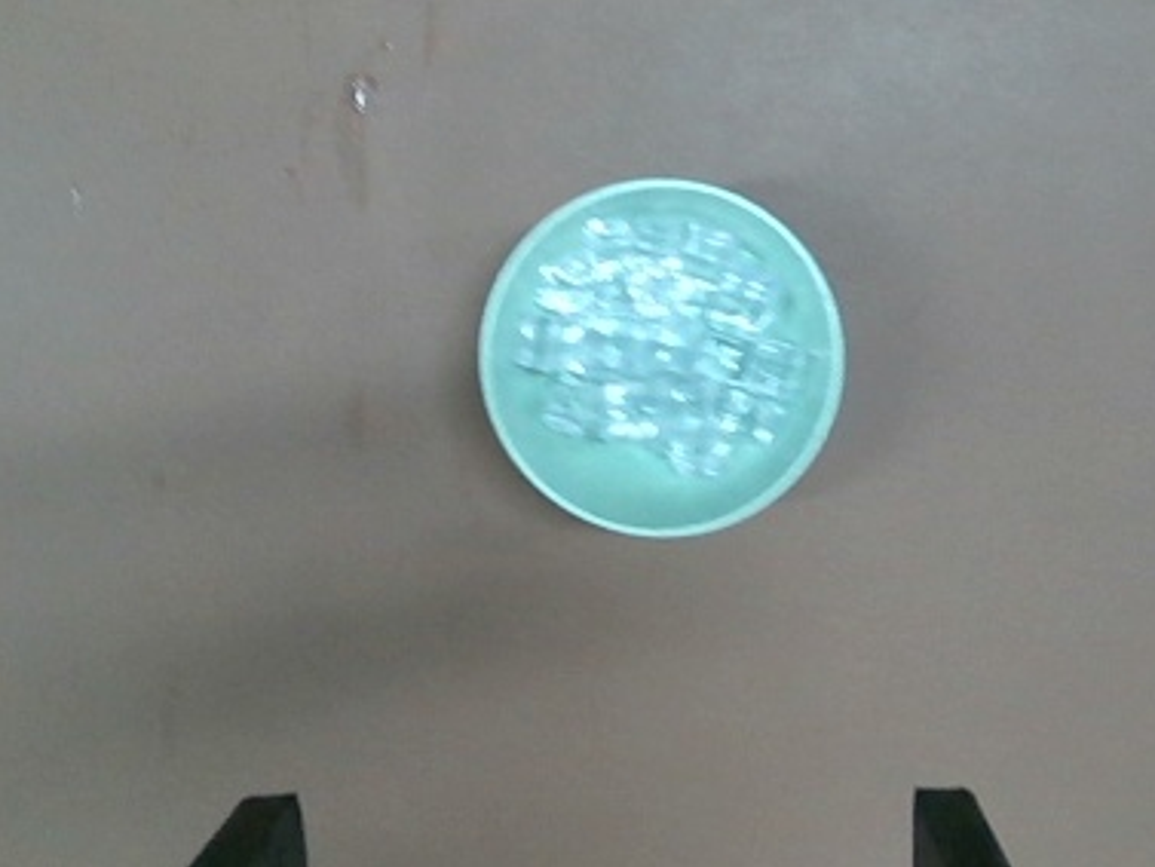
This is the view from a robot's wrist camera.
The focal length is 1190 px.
distance from camera to the pale green bowl? [inches]
18.8 inches
Give me the width of the pale green bowl, please. [inches]
5.4 inches
